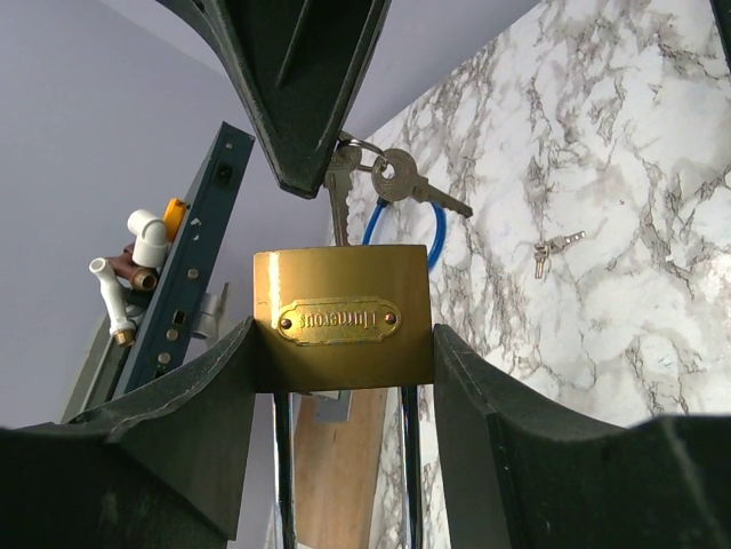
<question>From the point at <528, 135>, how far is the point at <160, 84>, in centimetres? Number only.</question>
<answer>68</answer>
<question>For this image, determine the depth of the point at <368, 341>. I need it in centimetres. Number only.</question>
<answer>14</answer>
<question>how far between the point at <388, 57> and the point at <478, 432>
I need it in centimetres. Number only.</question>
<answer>89</answer>
